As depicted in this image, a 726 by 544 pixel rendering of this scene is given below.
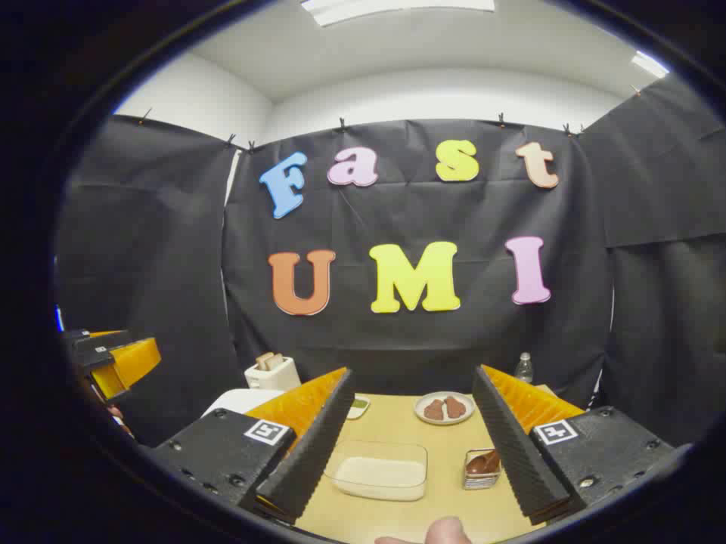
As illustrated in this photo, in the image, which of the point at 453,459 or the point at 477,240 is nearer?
the point at 453,459

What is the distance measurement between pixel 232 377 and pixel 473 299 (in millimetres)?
1117

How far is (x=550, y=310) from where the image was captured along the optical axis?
0.785m

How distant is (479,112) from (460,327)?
138.9 cm

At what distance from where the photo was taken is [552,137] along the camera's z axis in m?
0.881

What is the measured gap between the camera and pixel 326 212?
1.066 meters

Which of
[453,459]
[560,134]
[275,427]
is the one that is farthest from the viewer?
[560,134]

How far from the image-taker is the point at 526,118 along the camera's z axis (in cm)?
95.0

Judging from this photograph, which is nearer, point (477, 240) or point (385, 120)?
point (477, 240)

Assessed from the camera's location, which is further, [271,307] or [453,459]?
[271,307]

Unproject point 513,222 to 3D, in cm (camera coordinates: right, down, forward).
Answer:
(65.5, -26.0, 90.7)

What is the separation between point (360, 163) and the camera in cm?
107.6

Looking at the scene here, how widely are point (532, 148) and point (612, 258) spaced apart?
79.7cm

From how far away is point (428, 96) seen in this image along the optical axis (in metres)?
1.126

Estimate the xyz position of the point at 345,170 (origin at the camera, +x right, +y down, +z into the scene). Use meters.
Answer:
(-0.106, -0.553, 1.080)

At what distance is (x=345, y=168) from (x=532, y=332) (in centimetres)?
120.7

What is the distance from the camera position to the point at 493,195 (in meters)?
0.945

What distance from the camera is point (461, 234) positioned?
3.165ft

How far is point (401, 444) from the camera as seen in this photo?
1.699 feet

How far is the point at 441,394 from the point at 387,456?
0.379 m

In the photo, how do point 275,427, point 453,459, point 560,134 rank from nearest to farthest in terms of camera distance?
point 275,427 < point 453,459 < point 560,134

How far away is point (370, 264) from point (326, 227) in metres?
0.275

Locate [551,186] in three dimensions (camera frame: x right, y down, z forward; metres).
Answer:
(0.911, -0.511, 0.866)
